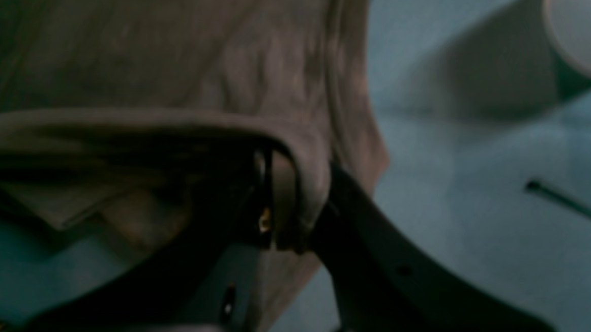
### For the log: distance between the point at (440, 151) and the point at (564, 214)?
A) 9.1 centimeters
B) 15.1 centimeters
A)

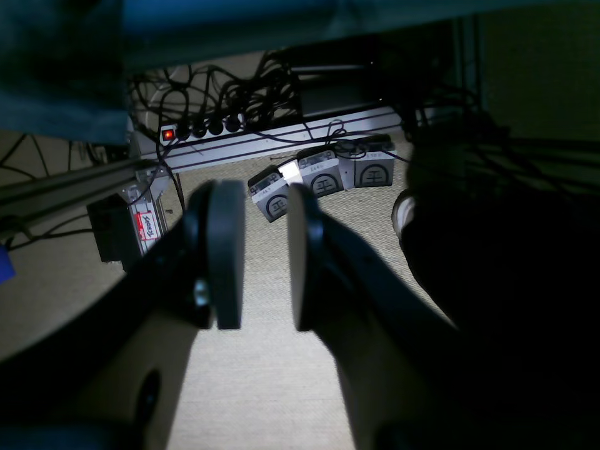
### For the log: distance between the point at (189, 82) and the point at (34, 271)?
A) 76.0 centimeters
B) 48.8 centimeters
A)

